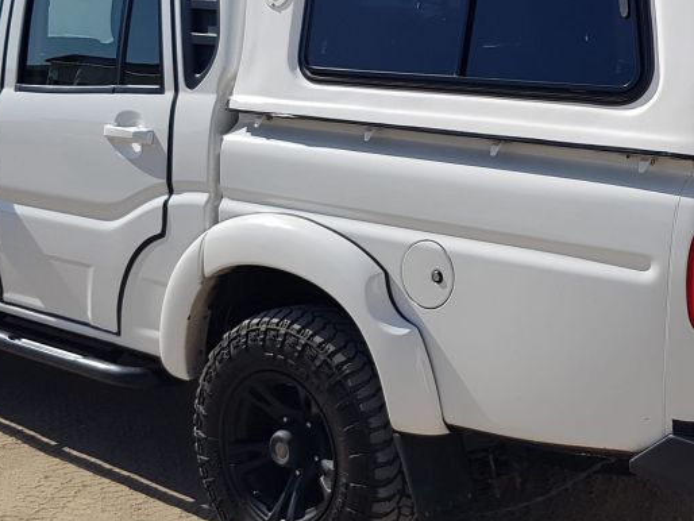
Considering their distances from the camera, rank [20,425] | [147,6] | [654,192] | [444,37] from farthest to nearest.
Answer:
[20,425]
[147,6]
[444,37]
[654,192]

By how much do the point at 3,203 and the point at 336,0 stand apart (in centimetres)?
166

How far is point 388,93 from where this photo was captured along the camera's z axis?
3.12 m

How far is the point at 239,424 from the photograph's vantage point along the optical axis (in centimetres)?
351

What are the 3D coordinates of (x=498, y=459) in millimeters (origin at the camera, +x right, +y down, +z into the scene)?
(433, 568, 3233)

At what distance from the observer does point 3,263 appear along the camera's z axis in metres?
4.33

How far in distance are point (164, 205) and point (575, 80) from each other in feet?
4.89

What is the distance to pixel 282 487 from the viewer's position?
3.54m

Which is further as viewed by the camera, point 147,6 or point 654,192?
point 147,6

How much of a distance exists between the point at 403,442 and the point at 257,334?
0.56 metres

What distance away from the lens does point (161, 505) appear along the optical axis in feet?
13.1

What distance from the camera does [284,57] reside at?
133 inches

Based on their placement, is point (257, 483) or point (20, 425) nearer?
point (257, 483)

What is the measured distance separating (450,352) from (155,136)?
131cm

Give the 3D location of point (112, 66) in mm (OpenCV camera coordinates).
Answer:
(-804, -666, 3905)

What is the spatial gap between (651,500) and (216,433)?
1559 millimetres

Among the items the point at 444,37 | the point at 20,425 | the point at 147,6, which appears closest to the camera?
the point at 444,37

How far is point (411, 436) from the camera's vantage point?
3.08m

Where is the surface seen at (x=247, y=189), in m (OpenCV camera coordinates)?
(-0.30, -0.21, 3.43)

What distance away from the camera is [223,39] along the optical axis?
357cm

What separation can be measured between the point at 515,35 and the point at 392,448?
117 centimetres

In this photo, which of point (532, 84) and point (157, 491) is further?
point (157, 491)

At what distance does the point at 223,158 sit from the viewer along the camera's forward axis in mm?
3492
